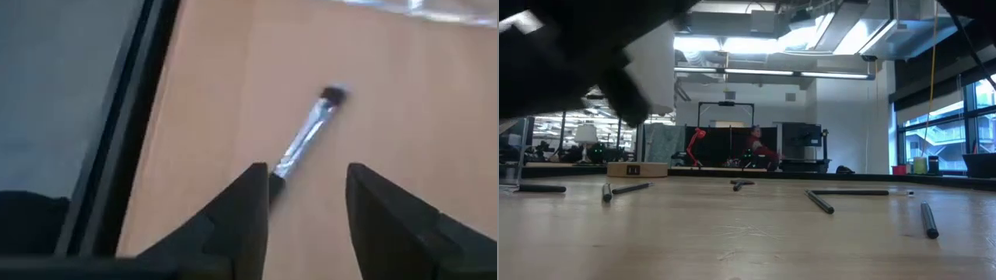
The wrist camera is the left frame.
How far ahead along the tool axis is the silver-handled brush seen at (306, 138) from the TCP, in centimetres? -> About 4.7 centimetres.
